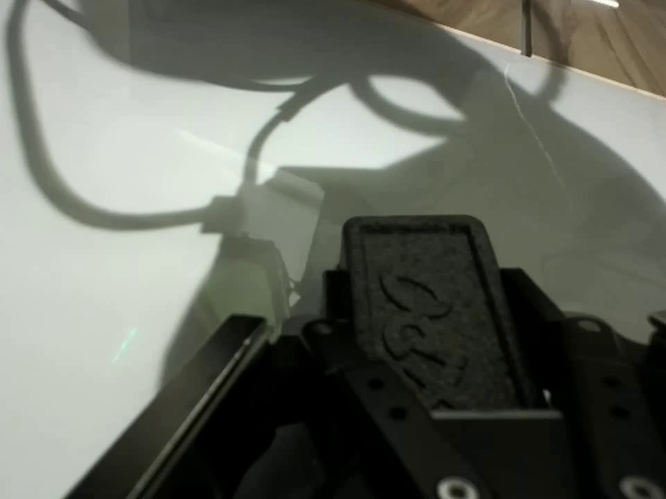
Which is further off, the spot at pixel (325, 357) or the dark grey block at (442, 333)?
dark grey block at (442, 333)
